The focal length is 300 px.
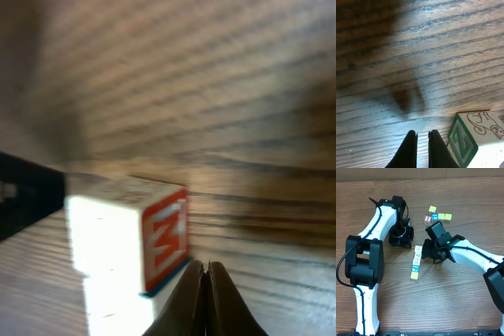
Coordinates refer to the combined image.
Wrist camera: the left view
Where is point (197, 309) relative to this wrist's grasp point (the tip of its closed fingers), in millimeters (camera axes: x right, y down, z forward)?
(-5, -4, -29)

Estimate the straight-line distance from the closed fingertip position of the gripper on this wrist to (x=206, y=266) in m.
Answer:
0.027

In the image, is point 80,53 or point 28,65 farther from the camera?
point 28,65

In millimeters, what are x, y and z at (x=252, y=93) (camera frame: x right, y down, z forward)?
(27, -24, 94)

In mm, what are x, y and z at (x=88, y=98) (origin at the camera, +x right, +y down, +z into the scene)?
(-34, -30, 136)

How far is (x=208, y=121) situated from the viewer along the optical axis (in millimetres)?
106

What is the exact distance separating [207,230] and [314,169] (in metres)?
0.047

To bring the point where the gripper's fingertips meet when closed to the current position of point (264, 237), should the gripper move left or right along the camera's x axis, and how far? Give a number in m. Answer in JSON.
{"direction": "right", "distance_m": 0.023}

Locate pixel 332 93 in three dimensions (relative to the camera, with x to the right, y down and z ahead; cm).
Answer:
(4.7, -2.2, 8.1)

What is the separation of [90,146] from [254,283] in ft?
0.299

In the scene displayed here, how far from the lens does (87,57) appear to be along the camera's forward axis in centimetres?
13.1

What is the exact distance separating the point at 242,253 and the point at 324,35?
3.03 inches

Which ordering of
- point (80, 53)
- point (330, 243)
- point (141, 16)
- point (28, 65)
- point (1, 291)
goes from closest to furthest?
point (330, 243)
point (141, 16)
point (80, 53)
point (28, 65)
point (1, 291)

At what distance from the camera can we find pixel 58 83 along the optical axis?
0.145 meters

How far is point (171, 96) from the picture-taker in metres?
0.112

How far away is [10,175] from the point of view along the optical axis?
0.117m

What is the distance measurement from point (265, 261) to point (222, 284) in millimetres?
38

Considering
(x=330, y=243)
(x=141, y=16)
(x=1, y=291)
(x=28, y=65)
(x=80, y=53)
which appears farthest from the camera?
(x=1, y=291)

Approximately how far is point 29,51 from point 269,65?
0.117 m

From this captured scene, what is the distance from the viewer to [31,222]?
4.87 inches

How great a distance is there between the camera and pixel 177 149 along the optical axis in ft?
0.380

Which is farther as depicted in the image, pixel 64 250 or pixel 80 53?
pixel 64 250

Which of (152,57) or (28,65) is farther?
(28,65)

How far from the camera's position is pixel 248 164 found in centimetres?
10.1

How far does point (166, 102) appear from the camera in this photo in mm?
114

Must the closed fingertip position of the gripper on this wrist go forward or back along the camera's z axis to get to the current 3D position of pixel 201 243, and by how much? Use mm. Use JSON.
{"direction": "forward", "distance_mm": 25}

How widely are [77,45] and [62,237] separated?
0.325 feet
